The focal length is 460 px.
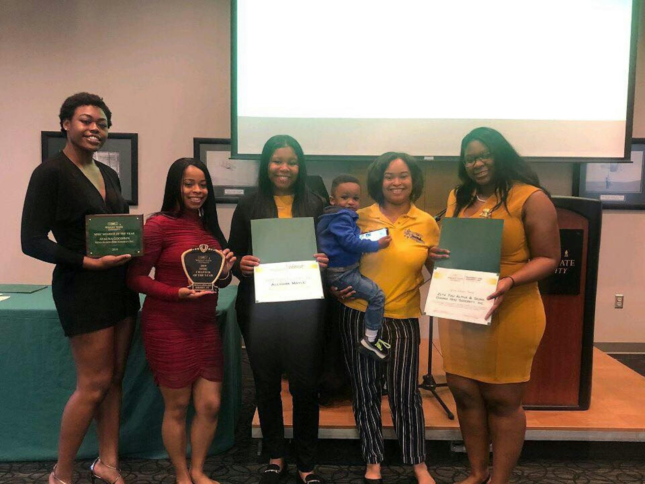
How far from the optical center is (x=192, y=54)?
3508 millimetres

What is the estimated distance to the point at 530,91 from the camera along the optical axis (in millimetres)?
3141

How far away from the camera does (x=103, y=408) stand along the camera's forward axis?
76.7 inches

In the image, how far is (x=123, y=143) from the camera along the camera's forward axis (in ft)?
11.6

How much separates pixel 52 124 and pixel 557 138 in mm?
3777

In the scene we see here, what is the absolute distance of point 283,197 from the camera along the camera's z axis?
190 centimetres

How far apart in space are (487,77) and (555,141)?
0.65m

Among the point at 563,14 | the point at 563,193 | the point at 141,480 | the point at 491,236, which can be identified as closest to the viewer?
the point at 491,236

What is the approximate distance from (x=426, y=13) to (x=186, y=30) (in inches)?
70.6

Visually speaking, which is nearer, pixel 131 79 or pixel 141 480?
pixel 141 480

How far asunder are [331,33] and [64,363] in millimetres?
2545

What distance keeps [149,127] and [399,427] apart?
9.46 feet

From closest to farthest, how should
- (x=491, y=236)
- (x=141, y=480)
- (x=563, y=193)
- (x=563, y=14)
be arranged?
1. (x=491, y=236)
2. (x=141, y=480)
3. (x=563, y=14)
4. (x=563, y=193)

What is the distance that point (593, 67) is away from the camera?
3096 mm

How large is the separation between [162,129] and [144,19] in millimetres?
829

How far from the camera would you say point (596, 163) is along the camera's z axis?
135 inches

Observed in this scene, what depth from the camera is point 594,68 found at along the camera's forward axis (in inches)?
122

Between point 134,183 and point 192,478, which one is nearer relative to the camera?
point 192,478

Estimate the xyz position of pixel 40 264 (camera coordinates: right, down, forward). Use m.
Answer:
(-2.29, 0.18, 3.70)

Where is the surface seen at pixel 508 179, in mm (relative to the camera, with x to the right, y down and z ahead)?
(698, -233, 1709)

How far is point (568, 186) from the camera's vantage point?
361cm

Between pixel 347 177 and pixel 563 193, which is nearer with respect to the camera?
pixel 347 177

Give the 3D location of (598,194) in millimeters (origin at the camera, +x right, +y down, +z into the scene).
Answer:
(2196, -379, 3627)
